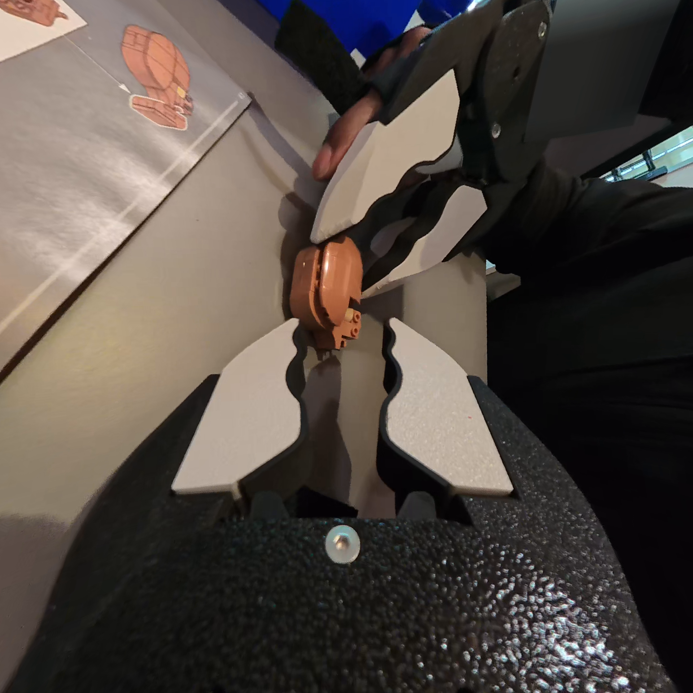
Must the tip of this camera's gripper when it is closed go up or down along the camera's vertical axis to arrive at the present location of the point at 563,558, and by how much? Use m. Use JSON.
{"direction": "down", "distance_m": 0.048}

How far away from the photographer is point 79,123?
0.350ft

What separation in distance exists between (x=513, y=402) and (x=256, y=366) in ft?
0.866

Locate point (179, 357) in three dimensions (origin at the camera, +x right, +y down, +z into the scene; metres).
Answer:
(-0.067, 0.004, 0.116)

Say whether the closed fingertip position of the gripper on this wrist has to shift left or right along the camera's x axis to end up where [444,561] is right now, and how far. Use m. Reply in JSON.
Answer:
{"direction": "right", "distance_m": 0.017}

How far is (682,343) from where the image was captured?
21.1cm

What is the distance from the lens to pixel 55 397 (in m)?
0.090

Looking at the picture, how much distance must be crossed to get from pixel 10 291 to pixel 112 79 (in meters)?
0.100

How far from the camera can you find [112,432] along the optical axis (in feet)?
0.319

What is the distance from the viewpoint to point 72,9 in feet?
0.375

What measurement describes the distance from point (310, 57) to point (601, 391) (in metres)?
0.293

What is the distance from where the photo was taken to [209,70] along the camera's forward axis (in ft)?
0.498

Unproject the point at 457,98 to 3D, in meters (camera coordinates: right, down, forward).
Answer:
(0.051, -0.112, 0.132)

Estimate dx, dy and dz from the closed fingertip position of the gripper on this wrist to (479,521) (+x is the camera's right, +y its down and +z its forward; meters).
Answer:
(0.026, 0.045, -0.087)

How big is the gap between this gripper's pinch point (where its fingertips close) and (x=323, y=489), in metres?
0.084

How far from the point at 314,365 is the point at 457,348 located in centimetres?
16.9

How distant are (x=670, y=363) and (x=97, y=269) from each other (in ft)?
1.122

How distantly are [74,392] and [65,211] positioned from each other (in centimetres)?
6.0

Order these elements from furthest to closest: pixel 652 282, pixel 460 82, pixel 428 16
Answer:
pixel 428 16 → pixel 652 282 → pixel 460 82

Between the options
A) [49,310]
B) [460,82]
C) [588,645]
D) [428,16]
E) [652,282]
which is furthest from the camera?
[428,16]

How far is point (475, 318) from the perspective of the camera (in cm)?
32.0

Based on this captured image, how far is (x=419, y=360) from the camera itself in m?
0.099

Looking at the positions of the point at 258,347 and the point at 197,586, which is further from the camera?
the point at 258,347

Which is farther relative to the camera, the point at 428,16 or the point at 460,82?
the point at 428,16

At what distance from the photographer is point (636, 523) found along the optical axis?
0.631 feet

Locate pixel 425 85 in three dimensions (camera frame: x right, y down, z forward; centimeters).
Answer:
(3.3, -11.0, 12.2)

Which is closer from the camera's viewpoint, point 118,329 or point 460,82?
point 118,329
